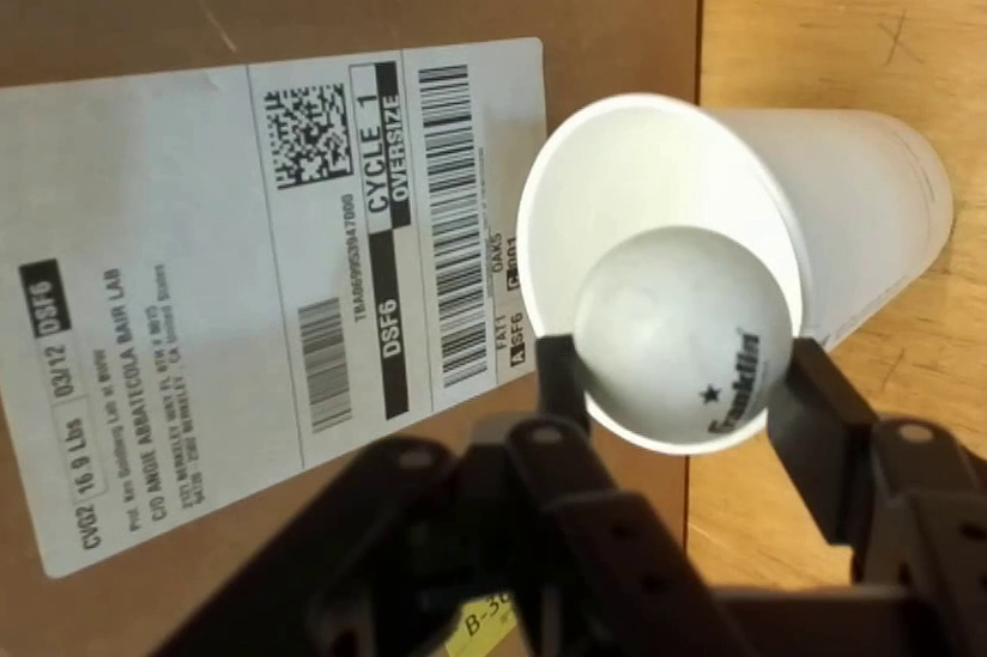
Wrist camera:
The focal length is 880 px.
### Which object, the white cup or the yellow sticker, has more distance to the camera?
the yellow sticker

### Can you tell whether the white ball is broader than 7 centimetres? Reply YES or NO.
NO

